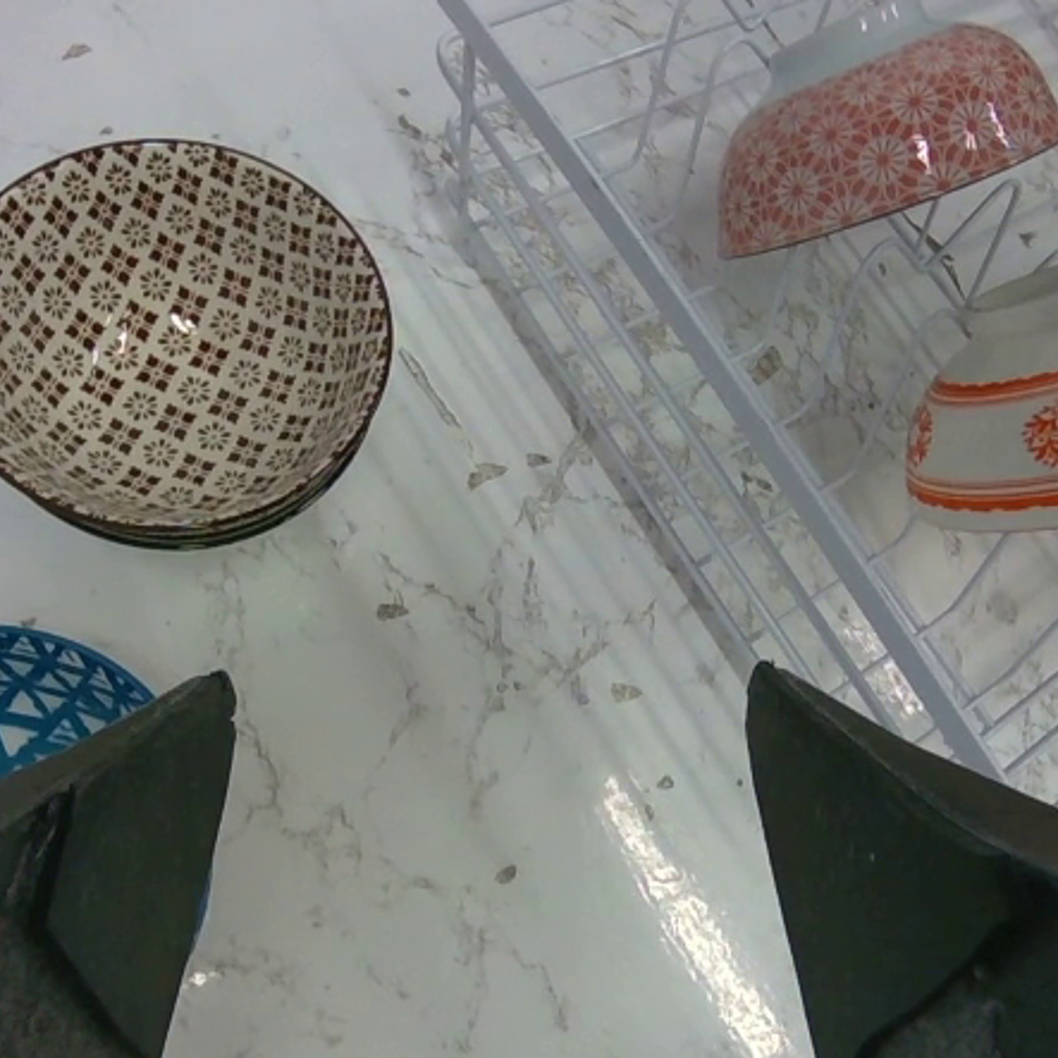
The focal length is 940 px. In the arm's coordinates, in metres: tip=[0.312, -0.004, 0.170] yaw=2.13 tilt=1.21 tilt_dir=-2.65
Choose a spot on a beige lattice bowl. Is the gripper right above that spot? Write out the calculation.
Beige lattice bowl: pixel (163, 340)
Going straight down, the gripper lands at: (410, 796)
Gap right in the picture: about -0.084 m
Gap up in the picture: about 0.137 m
Picture right, in the arm's axes = (cos(yaw), sin(yaw)) = (cos(2.13), sin(2.13)) = (-0.531, 0.848)
Picture up, in the arm's axes = (-sin(yaw), cos(yaw)) = (-0.848, -0.531)
Move = gap right * picture right + gap up * picture up = -0.084 * (-0.531, 0.848) + 0.137 * (-0.848, -0.531) = (-0.072, -0.144) m
Target = tip + move = (0.312, -0.004) + (-0.072, -0.144) = (0.240, -0.148) m
Distance to move = sqrt((-0.072)^2 + (-0.144)^2) = 0.161 m
Lined up (within 0.02 m)? 0.161 >= 0.02, so no
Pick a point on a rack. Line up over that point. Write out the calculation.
Rack: pixel (614, 108)
Going straight down, the gripper lands at: (410, 796)
Gap right in the picture: about 0.081 m
Gap up in the picture: about 0.291 m
Picture right, in the arm's axes = (cos(yaw), sin(yaw)) = (cos(2.13), sin(2.13)) = (-0.531, 0.848)
Picture up, in the arm's axes = (-sin(yaw), cos(yaw)) = (-0.848, -0.531)
Move = gap right * picture right + gap up * picture up = 0.081 * (-0.531, 0.848) + 0.291 * (-0.848, -0.531) = (-0.290, -0.086) m
Target = tip + move = (0.312, -0.004) + (-0.290, -0.086) = (0.022, -0.090) m
Distance to move = sqrt((-0.290)^2 + (-0.086)^2) = 0.302 m
Lined up to begin with (within 0.02 m)? 0.302 >= 0.02, so no
